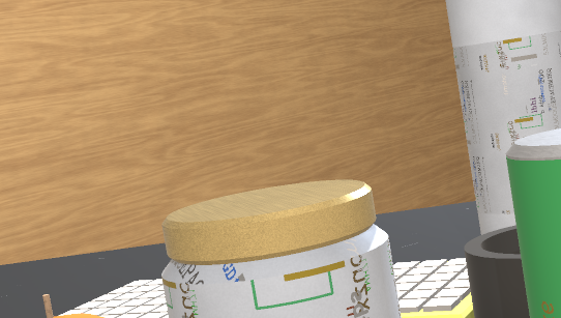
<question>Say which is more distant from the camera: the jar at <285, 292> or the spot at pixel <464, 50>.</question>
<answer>spot at pixel <464, 50></answer>
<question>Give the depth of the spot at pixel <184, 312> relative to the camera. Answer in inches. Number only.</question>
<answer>14.2</answer>
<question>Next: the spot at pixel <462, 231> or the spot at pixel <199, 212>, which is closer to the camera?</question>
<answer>spot at pixel <199, 212></answer>
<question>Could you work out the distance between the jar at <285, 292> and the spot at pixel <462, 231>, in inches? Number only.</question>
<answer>20.8</answer>
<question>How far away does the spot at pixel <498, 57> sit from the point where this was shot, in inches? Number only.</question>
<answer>25.7</answer>
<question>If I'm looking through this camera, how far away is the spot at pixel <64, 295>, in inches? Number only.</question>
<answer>34.2</answer>
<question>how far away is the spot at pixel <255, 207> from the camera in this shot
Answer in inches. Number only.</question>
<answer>14.4</answer>
